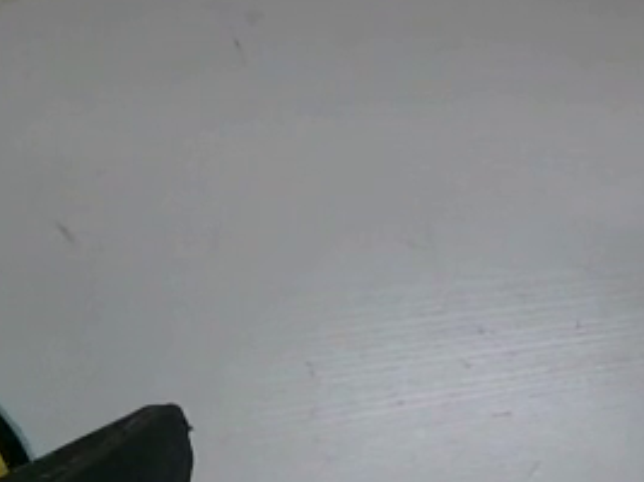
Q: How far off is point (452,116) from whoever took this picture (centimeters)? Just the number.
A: 51.9
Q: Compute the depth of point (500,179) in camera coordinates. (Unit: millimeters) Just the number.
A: 510
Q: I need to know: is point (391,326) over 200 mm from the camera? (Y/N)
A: Y
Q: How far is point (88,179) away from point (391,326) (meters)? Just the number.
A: 0.157
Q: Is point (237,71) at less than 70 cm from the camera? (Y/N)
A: Y
